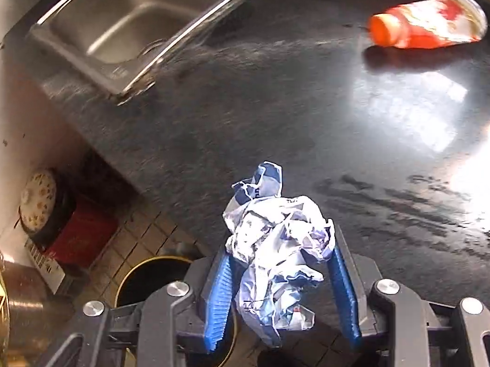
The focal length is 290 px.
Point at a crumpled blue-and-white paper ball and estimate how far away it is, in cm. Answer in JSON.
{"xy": [279, 243], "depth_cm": 10.1}
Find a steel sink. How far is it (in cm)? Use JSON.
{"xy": [139, 10], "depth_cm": 63.6}
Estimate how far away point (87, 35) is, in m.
0.558
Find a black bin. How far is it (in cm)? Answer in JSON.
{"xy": [148, 276], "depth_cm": 50.9}
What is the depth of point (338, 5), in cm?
36.5
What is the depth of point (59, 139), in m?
0.838
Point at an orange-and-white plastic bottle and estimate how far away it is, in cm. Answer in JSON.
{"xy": [428, 22], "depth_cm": 29.9}
